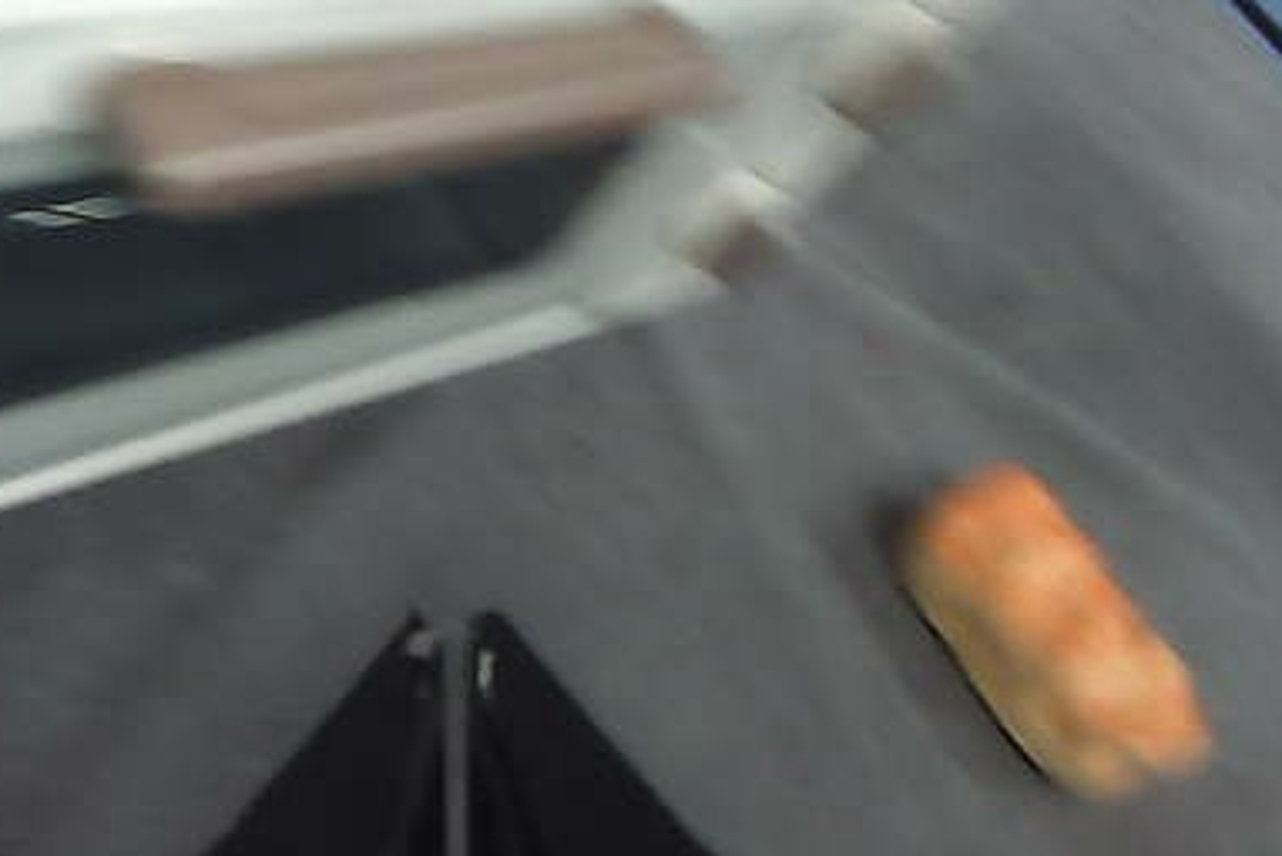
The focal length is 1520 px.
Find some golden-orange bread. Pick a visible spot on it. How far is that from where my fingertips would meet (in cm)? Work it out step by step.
Where the fingertips would meet: at (470, 663), depth: about 12.3 cm
Golden-orange bread: at (1052, 626), depth: about 48.3 cm
Forward = object depth - fingertip depth = 48.3 - 12.3 = 36.0 cm
Right of the fingertips: about 18.6 cm
Down from the fingertips: about 7.4 cm
Distance = sqrt(forward^2 + right^2 + down^2) = sqrt(36.0^2 + 18.6^2 + 7.4^2) = 41.2 cm
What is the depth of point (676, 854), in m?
0.08
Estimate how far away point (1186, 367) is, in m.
0.68
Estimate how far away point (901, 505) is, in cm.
54.8
